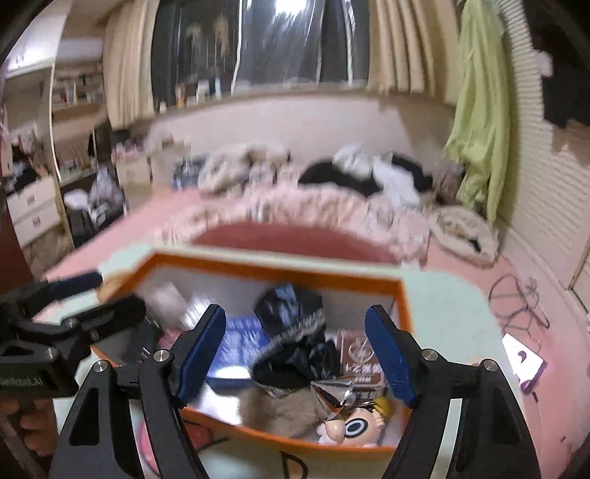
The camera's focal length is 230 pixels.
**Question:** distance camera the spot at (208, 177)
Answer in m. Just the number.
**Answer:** 1.21

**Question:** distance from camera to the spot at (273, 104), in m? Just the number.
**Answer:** 1.25

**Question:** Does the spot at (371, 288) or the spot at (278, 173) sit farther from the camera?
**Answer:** spot at (278, 173)

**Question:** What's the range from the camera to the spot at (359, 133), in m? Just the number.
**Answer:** 1.20

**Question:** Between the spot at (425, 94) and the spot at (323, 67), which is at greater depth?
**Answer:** spot at (323, 67)

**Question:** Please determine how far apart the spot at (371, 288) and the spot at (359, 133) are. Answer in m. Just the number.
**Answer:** 1.27

